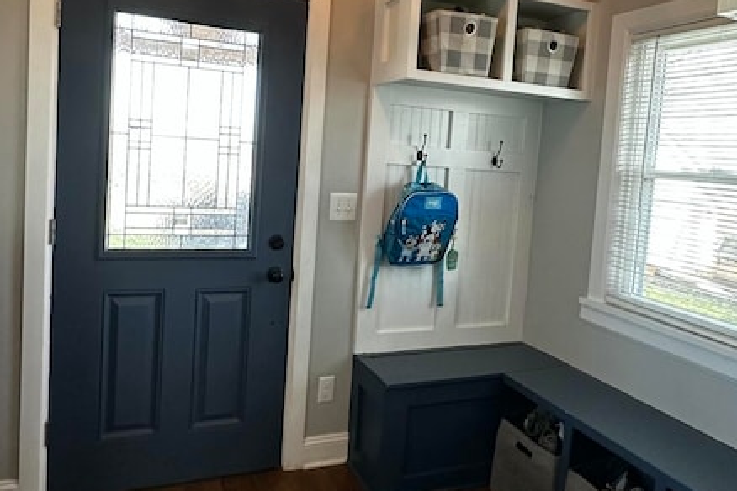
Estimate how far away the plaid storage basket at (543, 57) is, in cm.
246.9
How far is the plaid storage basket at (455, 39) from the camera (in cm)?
226.8
